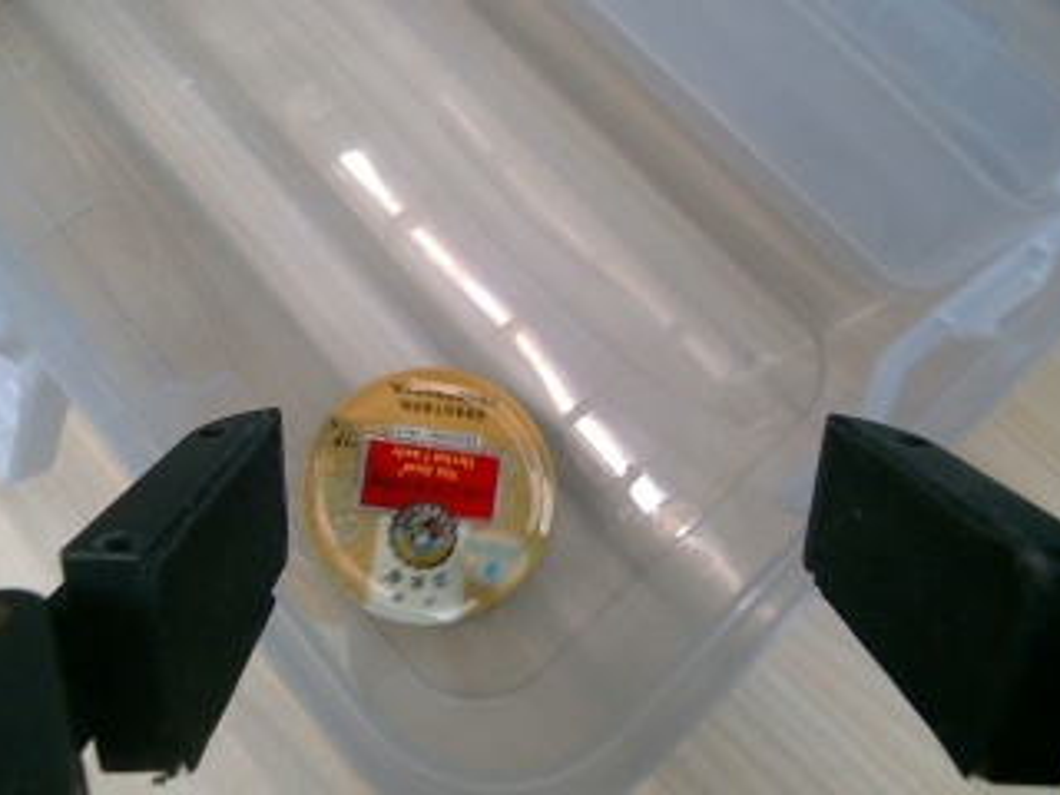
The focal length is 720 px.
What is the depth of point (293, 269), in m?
0.24
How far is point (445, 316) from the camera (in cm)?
24.3
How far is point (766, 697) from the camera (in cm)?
21.5
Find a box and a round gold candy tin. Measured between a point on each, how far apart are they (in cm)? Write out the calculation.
Box: at (733, 216), depth ~ 26.1 cm
Round gold candy tin: at (432, 472), depth ~ 19.9 cm
Gap across the image ~ 13.6 cm
Depth gap = 26.1 - 19.9 = 6.2 cm
Distance = sqrt(gap across the image**2 + depth gap**2) = sqrt(13.6**2 + 6.2**2) = 14.9 cm
